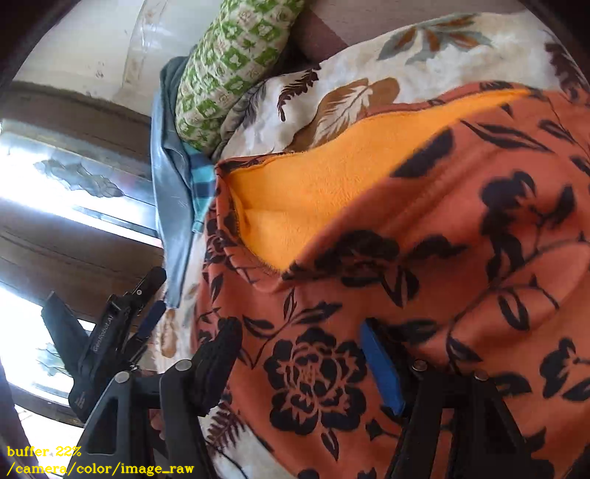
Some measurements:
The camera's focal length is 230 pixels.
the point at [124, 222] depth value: 790mm
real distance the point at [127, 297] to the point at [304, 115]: 313mm
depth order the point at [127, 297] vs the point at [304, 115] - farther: The point at [304, 115]
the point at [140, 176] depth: 825mm
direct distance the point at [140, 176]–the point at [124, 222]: 234mm
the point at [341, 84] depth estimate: 246mm
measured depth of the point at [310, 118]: 268mm
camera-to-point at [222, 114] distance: 389mm
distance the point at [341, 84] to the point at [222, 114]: 272mm
